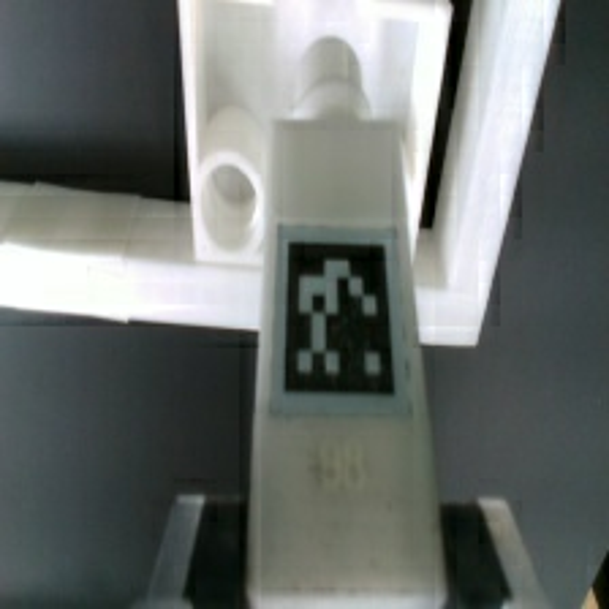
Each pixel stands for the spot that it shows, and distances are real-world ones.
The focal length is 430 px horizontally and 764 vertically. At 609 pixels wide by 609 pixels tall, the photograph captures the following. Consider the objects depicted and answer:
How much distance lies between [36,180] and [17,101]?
0.024m

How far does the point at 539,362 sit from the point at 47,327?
0.952 ft

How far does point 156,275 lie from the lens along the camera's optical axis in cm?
20.0

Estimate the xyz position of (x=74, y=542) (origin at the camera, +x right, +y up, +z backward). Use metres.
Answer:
(-0.169, -0.099, -0.311)

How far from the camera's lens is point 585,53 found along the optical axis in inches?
7.78

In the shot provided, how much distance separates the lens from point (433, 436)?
0.283 meters

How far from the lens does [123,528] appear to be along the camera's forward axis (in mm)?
307

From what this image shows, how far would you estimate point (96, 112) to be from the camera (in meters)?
0.203

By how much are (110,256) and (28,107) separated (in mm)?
56

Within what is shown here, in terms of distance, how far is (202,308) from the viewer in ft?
0.681

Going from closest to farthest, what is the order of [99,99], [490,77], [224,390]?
[490,77] < [99,99] < [224,390]

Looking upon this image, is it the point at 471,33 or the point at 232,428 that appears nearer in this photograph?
the point at 471,33

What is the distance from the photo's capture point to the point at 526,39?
0.546 ft

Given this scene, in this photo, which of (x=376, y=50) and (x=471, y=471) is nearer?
(x=376, y=50)

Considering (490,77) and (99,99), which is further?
(99,99)

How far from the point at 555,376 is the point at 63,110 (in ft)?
0.940

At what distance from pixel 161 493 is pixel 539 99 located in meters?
0.263

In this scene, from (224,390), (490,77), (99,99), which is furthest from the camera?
(224,390)

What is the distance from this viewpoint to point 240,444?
281 mm

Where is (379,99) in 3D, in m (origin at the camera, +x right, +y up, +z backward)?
(0.033, 0.054, -0.204)

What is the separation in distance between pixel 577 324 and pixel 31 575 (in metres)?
0.390

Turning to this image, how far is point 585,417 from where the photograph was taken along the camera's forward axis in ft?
0.921

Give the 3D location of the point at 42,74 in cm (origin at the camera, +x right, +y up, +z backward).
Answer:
(-12.1, 5.7, -19.5)
